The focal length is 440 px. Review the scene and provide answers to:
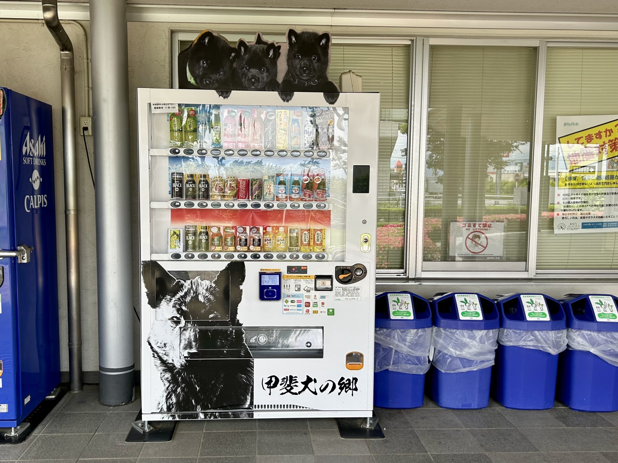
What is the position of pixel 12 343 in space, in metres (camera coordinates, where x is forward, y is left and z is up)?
(2.80, 1.88, -0.72)

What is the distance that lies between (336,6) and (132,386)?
3312mm

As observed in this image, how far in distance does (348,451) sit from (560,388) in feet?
6.04

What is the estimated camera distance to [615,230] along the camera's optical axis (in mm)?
3916

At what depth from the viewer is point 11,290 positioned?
9.07ft

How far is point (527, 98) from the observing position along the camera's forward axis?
3.79m

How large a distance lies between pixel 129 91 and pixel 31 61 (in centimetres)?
77

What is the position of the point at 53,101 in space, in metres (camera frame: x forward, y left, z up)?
(3.43, 1.99, 1.01)

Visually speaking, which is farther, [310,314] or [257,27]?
[257,27]

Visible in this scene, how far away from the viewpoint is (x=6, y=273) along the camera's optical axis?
2752 mm

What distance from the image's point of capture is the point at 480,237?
385 cm

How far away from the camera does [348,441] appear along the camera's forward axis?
2787 mm

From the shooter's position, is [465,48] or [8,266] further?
[465,48]

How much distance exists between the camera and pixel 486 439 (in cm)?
286

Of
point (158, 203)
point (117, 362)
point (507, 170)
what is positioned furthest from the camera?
point (507, 170)

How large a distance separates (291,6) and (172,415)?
309 centimetres

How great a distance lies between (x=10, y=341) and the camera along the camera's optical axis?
9.18ft

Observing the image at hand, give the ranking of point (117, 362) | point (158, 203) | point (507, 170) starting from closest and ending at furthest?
point (158, 203) < point (117, 362) < point (507, 170)

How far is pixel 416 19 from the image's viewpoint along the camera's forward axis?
356cm

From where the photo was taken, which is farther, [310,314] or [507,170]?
[507,170]

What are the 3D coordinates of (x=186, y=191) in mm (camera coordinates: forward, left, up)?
(2742, 765, 249)

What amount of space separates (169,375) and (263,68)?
6.67 feet

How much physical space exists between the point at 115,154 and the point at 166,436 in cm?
192
